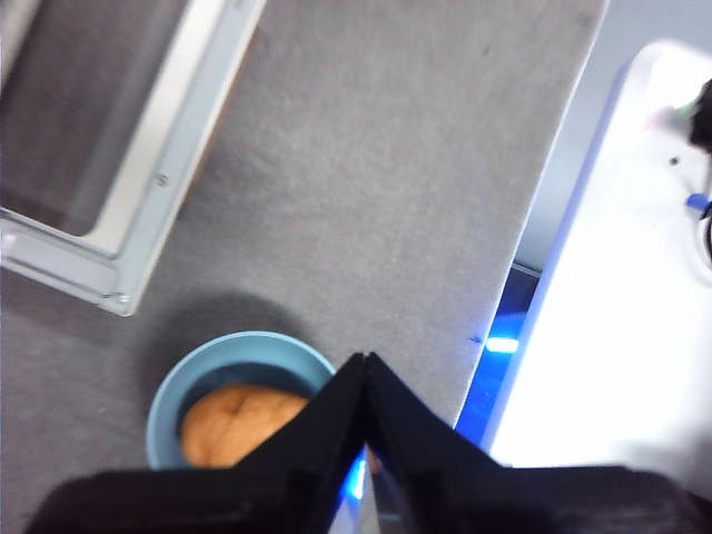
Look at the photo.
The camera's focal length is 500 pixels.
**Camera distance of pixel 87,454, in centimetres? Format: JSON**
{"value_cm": 34.6}

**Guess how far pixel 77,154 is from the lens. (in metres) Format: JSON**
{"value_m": 0.349}

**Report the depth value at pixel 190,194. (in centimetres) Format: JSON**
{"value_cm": 35.3}

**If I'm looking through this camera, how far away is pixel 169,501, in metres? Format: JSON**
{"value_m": 0.053}

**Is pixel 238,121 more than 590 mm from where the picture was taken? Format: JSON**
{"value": false}

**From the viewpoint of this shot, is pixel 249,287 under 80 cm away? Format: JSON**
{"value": true}

